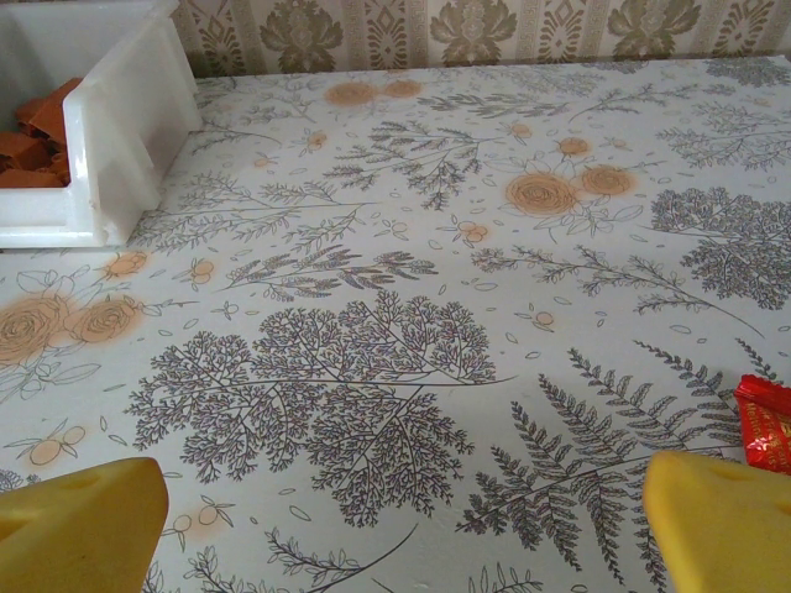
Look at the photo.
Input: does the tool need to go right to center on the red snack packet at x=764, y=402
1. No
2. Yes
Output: 2. Yes
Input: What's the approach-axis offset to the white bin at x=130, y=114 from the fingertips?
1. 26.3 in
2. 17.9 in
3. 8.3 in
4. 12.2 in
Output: 3. 8.3 in
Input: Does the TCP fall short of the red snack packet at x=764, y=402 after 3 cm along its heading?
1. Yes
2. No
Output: 1. Yes
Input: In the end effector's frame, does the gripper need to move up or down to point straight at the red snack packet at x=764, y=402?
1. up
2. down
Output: 2. down
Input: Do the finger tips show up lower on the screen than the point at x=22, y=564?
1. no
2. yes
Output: 1. no
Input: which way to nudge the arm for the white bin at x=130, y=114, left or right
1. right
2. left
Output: 2. left
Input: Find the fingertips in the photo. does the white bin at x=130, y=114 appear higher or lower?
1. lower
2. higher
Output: 2. higher
